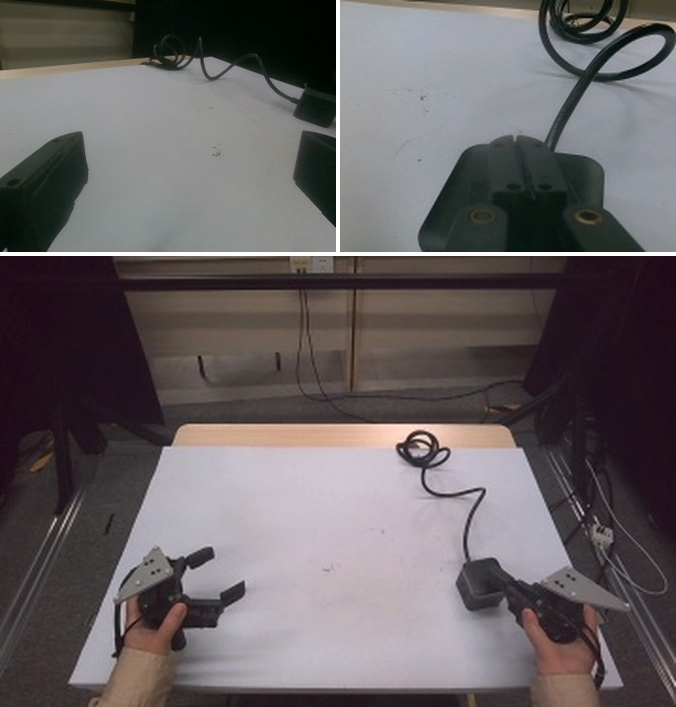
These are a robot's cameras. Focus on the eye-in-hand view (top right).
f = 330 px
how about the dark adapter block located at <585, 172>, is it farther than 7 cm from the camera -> Yes.
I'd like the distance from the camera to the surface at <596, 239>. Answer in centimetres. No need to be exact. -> It's about 6 cm away.
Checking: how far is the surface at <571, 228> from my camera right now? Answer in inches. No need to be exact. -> It's roughly 3 in from the lens.
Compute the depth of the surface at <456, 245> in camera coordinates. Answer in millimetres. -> Around 61 mm.
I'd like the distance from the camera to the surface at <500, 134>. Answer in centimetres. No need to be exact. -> Estimated at 25 cm.
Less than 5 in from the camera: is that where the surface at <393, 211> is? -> No.
